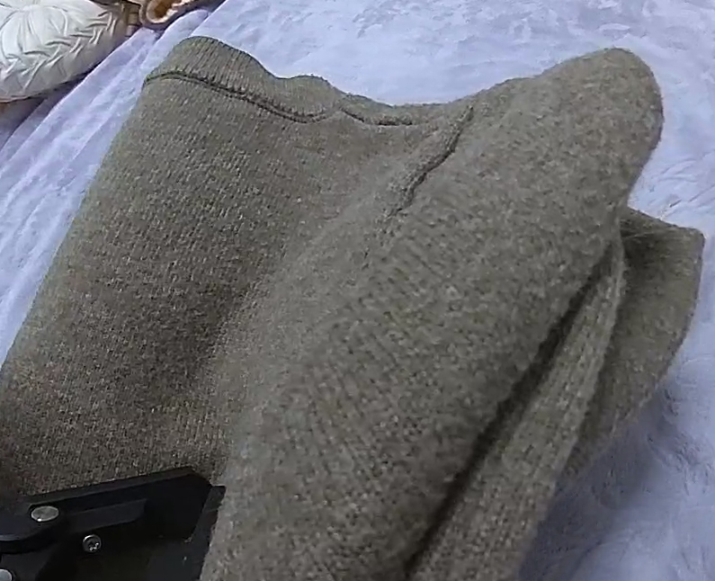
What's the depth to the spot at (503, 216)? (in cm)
~8.5 cm
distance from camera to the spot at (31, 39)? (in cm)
~66.6 cm
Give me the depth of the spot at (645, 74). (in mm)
~109 mm
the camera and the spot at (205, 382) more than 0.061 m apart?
yes
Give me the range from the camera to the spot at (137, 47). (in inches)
~28.2 in
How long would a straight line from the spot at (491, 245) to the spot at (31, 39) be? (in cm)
~85.7 cm
